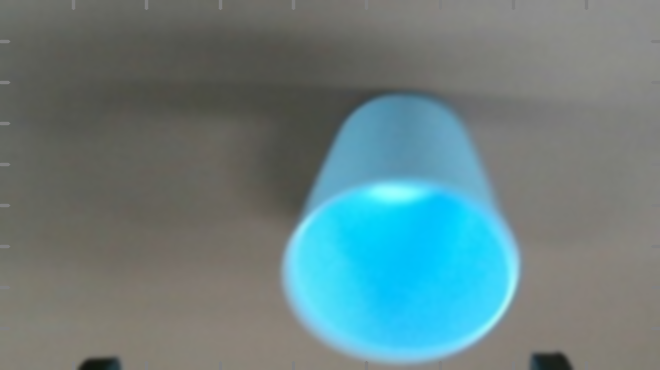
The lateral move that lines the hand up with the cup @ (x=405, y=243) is 25 mm right.
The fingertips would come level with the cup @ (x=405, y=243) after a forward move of 129 mm.
